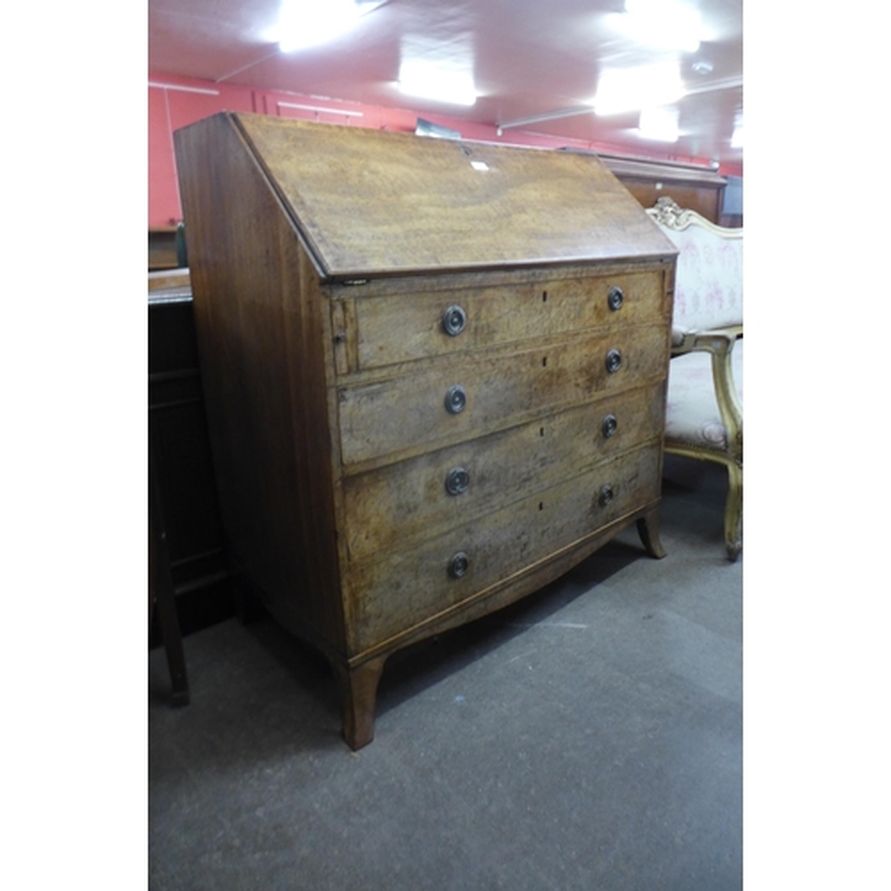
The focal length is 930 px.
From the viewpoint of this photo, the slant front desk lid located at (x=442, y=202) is 1.82 m away.
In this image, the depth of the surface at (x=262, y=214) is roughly 1.66 m.
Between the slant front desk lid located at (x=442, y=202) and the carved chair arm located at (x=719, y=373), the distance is 0.95 m.
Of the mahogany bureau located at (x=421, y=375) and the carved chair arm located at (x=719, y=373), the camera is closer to the mahogany bureau.
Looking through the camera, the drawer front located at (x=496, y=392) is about 1.87 m away.
